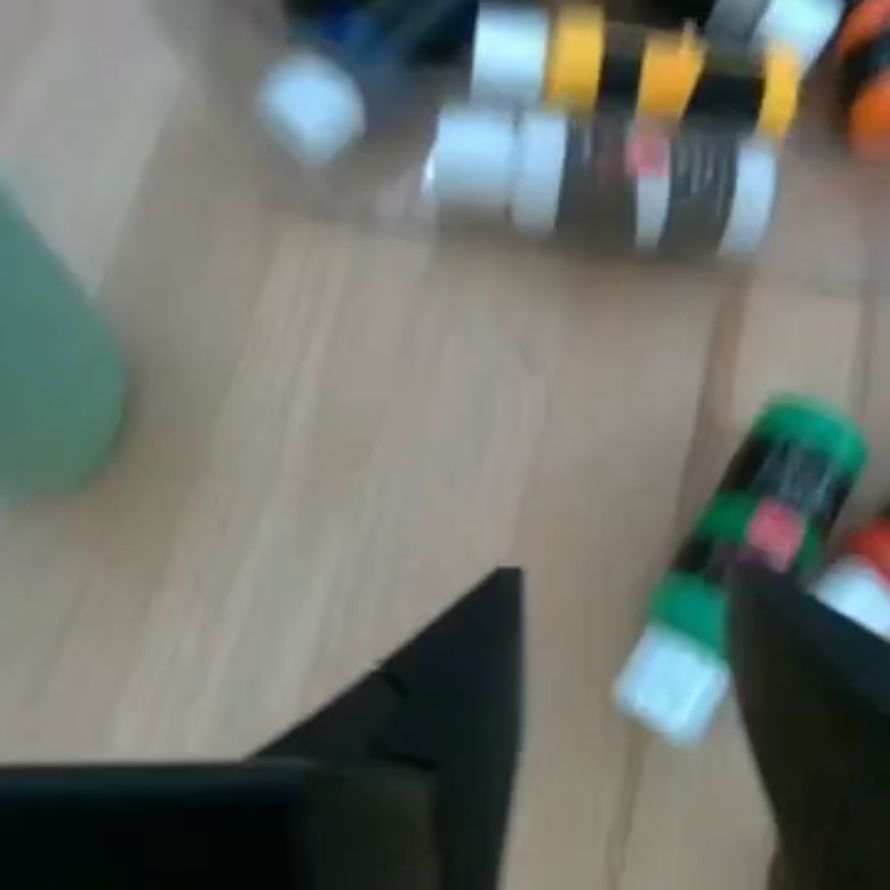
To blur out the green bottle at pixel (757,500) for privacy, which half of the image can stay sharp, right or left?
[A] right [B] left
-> [B] left
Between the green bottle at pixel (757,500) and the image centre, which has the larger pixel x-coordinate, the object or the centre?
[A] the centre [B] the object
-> [B] the object
